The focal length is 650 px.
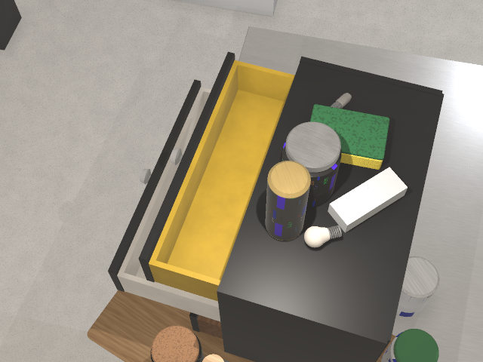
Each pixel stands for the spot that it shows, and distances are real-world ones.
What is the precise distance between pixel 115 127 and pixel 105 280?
555 millimetres

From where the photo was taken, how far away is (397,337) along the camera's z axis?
1.051 meters

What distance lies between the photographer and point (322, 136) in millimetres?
855

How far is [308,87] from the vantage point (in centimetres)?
103.3

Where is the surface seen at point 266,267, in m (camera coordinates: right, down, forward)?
(0.033, 0.117, 0.885)

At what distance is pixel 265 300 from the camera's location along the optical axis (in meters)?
0.862

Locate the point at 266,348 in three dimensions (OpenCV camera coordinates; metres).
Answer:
(0.039, 0.266, 1.036)

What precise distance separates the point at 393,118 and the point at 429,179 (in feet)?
1.136

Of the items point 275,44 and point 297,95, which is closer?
point 297,95

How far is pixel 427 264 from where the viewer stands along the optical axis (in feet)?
3.605

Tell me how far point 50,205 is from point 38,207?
0.125 ft

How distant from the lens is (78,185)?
2121 millimetres

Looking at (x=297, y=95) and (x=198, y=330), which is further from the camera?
(x=198, y=330)

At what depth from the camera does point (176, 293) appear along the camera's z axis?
3.288 ft

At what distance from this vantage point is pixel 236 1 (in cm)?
243.8

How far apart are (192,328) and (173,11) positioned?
163.1 cm

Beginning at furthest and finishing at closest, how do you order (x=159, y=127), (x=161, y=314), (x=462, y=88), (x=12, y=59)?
(x=12, y=59)
(x=159, y=127)
(x=462, y=88)
(x=161, y=314)
